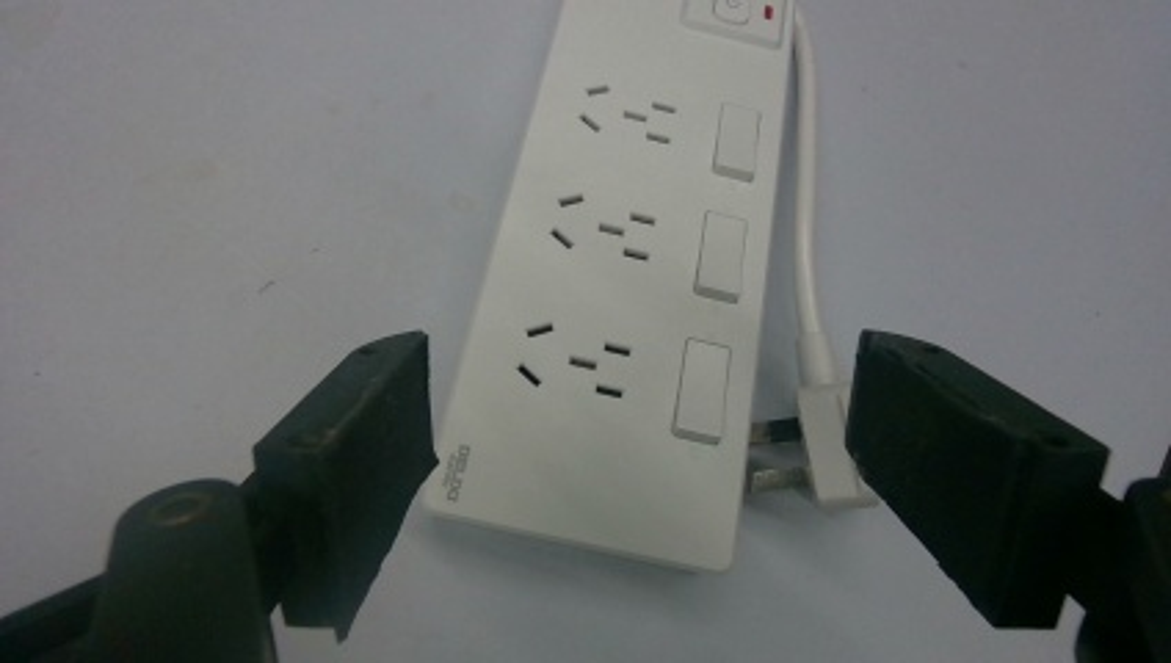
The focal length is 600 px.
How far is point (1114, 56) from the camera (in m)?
0.276
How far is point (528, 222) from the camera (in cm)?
18.6
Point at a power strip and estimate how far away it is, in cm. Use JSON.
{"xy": [622, 263], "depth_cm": 18.6}
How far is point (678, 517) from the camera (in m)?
0.163
